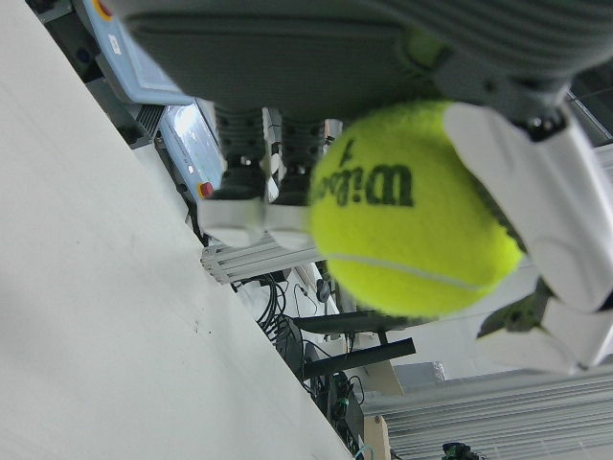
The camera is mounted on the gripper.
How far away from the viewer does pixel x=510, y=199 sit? approx. 8.4 centimeters
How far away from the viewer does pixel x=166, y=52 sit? approx. 8.8 centimeters
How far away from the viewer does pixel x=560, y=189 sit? approx. 7.7 centimeters
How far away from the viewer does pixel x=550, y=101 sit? approx. 7.0 centimeters
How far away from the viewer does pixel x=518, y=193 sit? approx. 8.1 centimeters
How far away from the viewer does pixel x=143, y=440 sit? approx. 45.9 centimeters
